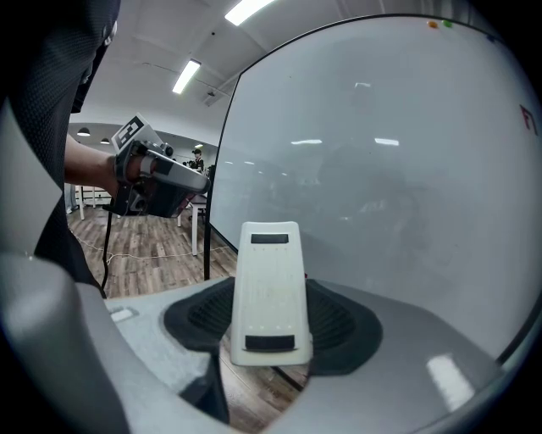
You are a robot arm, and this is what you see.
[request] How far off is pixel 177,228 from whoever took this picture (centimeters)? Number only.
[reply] 220.6
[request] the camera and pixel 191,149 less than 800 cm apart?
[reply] Yes
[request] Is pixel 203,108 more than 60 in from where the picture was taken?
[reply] Yes
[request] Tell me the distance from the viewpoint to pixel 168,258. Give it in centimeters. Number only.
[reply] 136.6
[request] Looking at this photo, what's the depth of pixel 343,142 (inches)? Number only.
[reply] 8.4
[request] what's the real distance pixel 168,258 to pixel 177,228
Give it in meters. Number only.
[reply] 1.042
